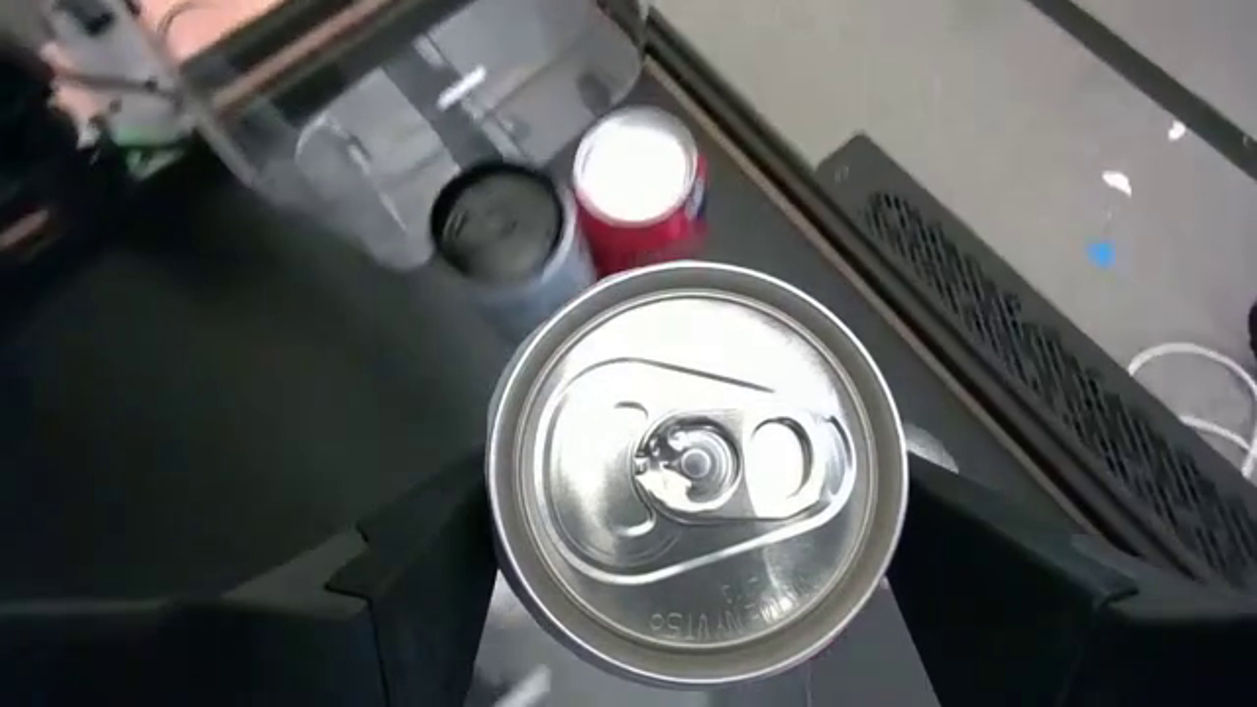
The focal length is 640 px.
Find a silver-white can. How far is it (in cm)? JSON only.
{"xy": [696, 468], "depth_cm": 8.4}
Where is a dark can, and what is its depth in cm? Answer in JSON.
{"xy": [503, 213], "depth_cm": 24.7}
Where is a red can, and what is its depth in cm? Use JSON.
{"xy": [639, 173], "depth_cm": 28.1}
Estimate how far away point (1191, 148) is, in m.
1.299
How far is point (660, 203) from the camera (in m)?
0.277
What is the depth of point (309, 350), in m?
0.410
